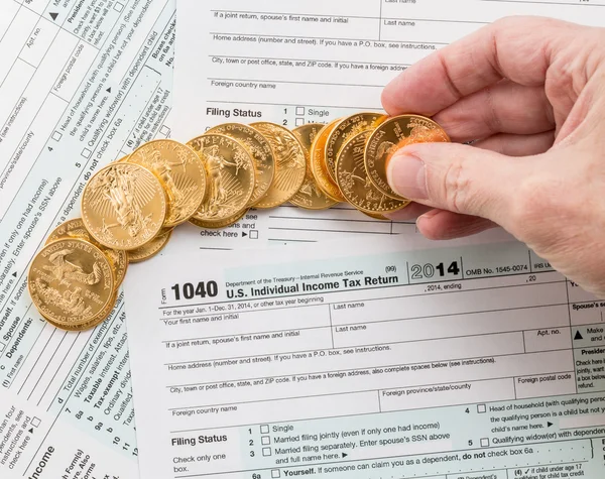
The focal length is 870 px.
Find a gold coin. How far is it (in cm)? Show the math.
Position in the image: (72, 282)
Edges: (44, 246), (99, 320)
Size in the image = √((99 - 44)² + (320 - 246)²) = 92 px
Real size ≈ 3.3 cm
Depth = focal length · real size / size in the image = 870 · 3.3 / 92 = 31.2 cm
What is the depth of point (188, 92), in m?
0.319
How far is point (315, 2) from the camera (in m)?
0.321
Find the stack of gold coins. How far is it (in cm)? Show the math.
Position in the image: (213, 198)
Edges: (31, 267), (428, 119)
Size in the image = √((428 - 31)² + (267 - 119)²) = 424 px
Real size ≈ 15.1 cm
Depth = focal length · real size / size in the image = 870 · 15.1 / 424 = 31.0 cm
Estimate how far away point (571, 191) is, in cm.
26.0
